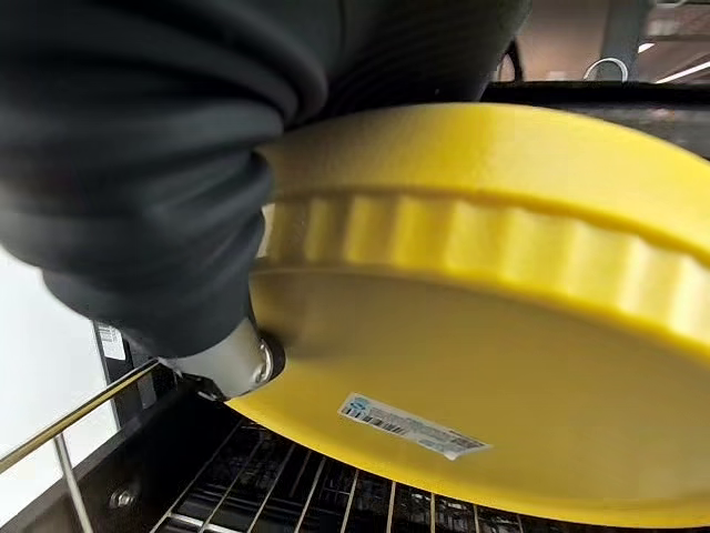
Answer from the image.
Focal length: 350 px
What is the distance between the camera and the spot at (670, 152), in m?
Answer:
Around 0.065 metres.
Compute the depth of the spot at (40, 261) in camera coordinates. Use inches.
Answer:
That's 2.3 inches.
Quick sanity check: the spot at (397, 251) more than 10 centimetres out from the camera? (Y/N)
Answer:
N.
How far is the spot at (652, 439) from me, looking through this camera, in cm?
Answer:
Maybe 12.5 centimetres.
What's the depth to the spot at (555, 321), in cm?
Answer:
The depth is 9.4 centimetres.
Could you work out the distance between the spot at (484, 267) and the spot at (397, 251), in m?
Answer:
I get 0.016 metres.
